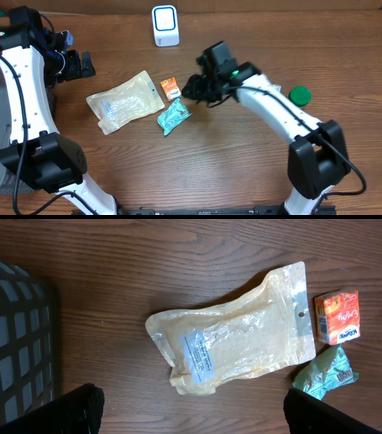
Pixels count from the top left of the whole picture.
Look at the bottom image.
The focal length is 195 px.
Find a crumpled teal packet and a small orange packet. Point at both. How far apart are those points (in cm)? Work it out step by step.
Crumpled teal packet: at (325, 375), depth: about 29.6 cm
Small orange packet: at (339, 317), depth: about 28.3 cm
Offset in the image plane: about 8.9 cm
Depth offset = 29.6 - 28.3 = 1.3 cm
Distance = sqrt(offset in the image plane^2 + depth offset^2) = sqrt(8.9^2 + 1.3^2) = 9.0 cm
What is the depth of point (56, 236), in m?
0.242
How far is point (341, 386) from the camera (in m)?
0.349
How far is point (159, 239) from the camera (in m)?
0.257
